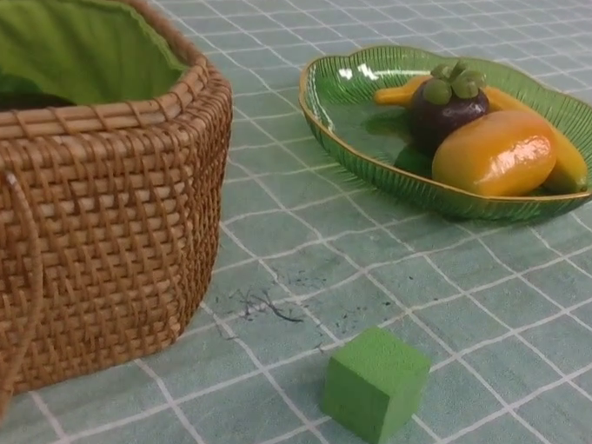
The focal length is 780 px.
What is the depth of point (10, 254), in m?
0.298
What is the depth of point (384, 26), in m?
0.835
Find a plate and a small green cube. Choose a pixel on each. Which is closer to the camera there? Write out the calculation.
Plate: at (357, 127), depth ≈ 61.8 cm
Small green cube: at (376, 374), depth ≈ 34.5 cm
Depths: 34.5 < 61.8
Closer to the camera: small green cube
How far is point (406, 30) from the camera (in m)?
0.839
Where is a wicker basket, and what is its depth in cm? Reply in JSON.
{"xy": [5, 234], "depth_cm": 29.1}
